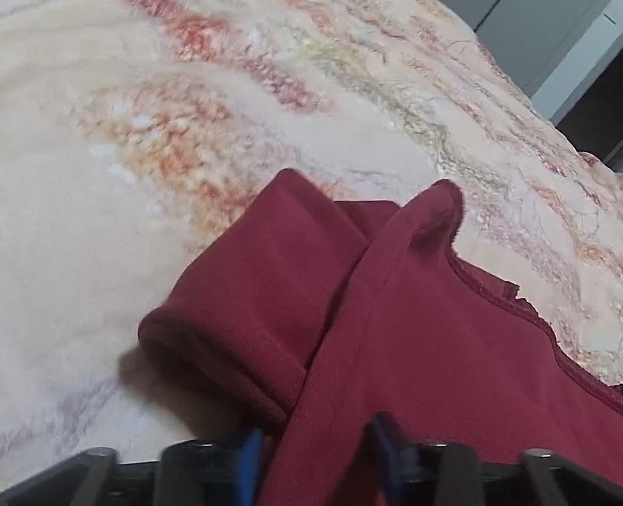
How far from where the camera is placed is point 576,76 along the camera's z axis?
227.1cm

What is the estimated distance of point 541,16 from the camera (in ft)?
7.211

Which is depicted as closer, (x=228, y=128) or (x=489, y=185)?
(x=228, y=128)

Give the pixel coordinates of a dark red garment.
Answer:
(441, 354)

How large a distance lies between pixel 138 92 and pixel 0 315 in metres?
0.176

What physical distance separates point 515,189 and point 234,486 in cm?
54.3

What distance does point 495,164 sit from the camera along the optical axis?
1.903 feet

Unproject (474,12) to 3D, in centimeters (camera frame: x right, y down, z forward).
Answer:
(89.2, -138.3, 233.2)

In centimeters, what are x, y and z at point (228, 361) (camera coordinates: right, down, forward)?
(-2.5, 3.2, 13.9)

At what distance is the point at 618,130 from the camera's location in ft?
11.409

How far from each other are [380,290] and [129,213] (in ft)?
0.362

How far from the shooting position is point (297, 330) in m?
0.160

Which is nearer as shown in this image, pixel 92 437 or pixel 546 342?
pixel 92 437

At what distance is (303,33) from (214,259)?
48.3 cm

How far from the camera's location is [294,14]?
61.4 cm

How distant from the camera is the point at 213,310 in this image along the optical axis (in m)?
0.143

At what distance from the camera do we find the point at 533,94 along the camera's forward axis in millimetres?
2415

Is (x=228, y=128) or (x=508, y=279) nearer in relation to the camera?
(x=228, y=128)
